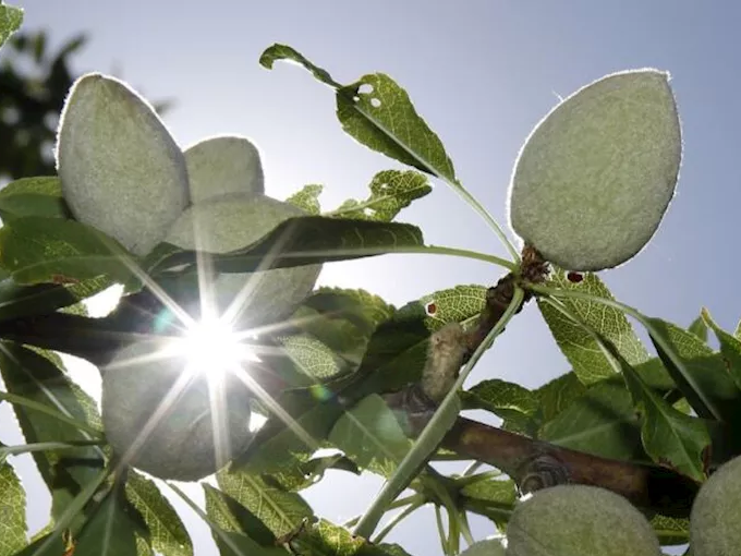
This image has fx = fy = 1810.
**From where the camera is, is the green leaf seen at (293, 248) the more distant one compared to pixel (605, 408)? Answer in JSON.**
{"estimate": false}

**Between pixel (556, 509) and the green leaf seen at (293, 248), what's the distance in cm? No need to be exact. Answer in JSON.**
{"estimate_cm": 6}

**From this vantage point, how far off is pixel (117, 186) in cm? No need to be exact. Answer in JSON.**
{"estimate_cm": 31}

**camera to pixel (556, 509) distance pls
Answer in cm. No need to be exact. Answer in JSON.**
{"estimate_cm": 29}

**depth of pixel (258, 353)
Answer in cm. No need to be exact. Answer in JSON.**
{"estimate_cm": 31}

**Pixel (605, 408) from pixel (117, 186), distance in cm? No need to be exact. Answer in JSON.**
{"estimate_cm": 10}

